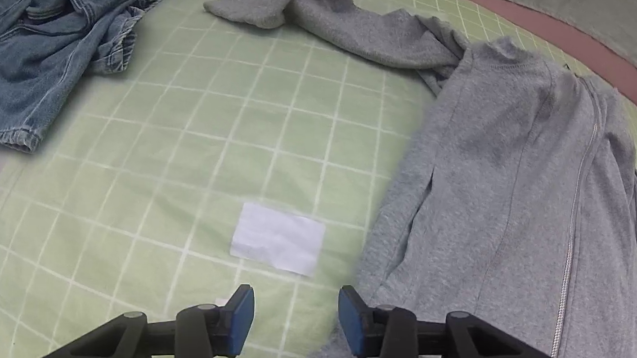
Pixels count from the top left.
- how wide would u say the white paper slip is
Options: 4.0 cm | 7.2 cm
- 4.0 cm
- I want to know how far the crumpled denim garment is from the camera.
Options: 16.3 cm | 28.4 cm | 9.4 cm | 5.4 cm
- 28.4 cm
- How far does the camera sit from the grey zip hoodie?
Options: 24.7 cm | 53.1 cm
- 24.7 cm
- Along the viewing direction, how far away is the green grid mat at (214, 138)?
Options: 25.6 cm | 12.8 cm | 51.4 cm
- 25.6 cm
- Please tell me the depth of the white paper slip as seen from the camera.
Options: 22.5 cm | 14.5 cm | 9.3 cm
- 22.5 cm
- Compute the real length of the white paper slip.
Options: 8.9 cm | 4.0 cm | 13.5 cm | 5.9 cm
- 5.9 cm
